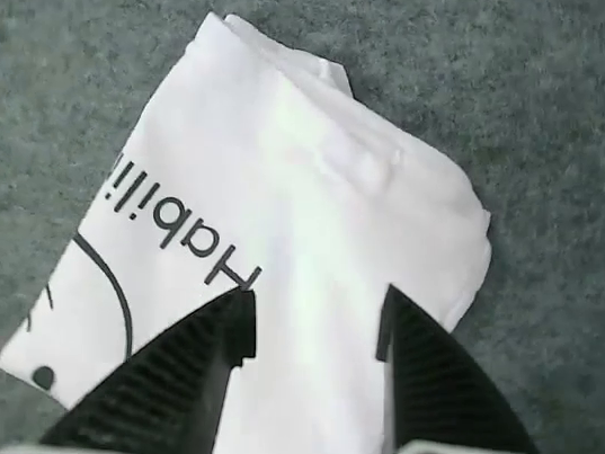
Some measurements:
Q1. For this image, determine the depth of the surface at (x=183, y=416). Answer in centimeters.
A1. ~8.8 centimeters

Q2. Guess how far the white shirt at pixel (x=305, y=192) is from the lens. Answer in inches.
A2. ~8.1 inches

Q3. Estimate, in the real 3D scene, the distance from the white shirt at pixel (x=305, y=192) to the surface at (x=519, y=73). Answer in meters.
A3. ~0.099 meters

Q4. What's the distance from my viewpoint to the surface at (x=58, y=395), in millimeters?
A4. ~217 millimeters

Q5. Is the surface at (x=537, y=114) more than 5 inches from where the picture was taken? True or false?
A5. True

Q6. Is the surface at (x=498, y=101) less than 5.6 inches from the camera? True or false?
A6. False

